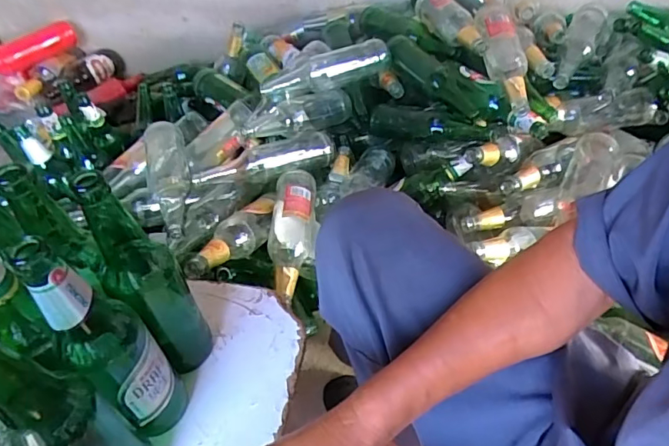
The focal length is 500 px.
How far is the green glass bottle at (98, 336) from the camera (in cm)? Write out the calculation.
Endpoints: (11, 249), (182, 417)
Physical span ≈ 20.8 cm
Apparent span = √((182 − 11)² + (417 − 249)²) = 240 px
Depth = focal length × physical span ÷ apparent span = 500 × 20.8 ÷ 240 = 43.3 cm
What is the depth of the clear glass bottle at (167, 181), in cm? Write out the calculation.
Endpoints: (163, 121), (174, 241)
Physical span ≈ 20.6 cm
Apparent span = √((174 − 163)² + (241 − 121)²) = 121 px
Depth = focal length × physical span ÷ apparent span = 500 × 20.6 ÷ 121 = 85.1 cm
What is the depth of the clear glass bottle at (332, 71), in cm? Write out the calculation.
Endpoints: (260, 91), (390, 52)
Physical span ≈ 26.4 cm
Apparent span = √((390 − 260)² + (91 − 52)²) = 136 px
Depth = focal length × physical span ÷ apparent span = 500 × 26.4 ÷ 136 = 97.1 cm
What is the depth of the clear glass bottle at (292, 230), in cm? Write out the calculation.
Endpoints: (302, 170), (282, 303)
Physical span ≈ 22.2 cm
Apparent span = √((302 − 282)² + (303 − 170)²) = 134 px
Depth = focal length × physical span ÷ apparent span = 500 × 22.2 ÷ 134 = 82.8 cm
